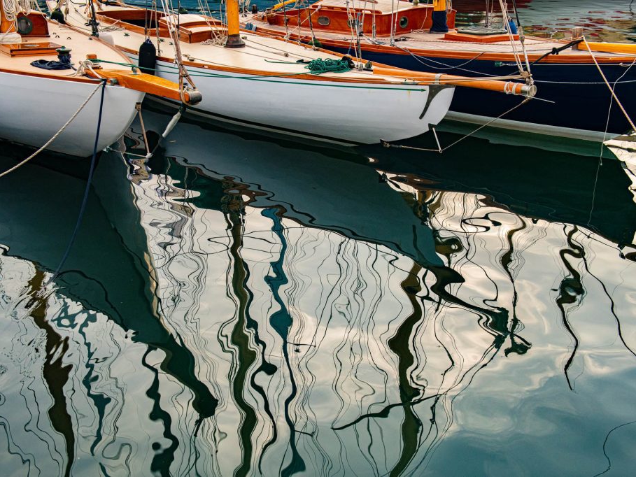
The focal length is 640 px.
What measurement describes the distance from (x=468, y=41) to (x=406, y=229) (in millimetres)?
5455

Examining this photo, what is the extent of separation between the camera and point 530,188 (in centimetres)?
799

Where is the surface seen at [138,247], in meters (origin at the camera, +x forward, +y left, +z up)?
(6.24, 1.74, -0.09)

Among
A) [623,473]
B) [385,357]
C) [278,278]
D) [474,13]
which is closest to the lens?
[623,473]

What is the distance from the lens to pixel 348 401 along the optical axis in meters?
4.24

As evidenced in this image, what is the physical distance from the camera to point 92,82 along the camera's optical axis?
717cm

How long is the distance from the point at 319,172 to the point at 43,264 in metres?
3.71

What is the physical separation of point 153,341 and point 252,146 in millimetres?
4897

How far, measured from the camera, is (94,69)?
763 cm

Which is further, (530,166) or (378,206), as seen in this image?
(530,166)

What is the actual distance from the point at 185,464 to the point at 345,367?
53.0 inches

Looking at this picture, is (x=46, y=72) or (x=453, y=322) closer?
(x=453, y=322)

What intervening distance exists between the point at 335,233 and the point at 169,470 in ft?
11.2

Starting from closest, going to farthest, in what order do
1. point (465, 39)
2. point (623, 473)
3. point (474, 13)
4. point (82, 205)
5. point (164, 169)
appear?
point (623, 473) < point (82, 205) < point (164, 169) < point (465, 39) < point (474, 13)

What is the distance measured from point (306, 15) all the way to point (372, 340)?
911cm

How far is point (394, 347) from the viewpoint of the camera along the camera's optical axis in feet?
15.7

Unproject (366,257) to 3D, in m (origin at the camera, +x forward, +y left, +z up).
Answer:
(6.15, -0.46, -0.18)

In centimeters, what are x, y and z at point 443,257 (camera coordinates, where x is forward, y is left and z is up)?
(619, -121, -18)

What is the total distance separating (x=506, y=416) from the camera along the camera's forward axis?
4129 mm

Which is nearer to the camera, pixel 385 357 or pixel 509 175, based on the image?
pixel 385 357

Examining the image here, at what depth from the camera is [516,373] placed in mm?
4533

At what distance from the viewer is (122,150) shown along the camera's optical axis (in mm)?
8928

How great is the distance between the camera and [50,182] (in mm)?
7670
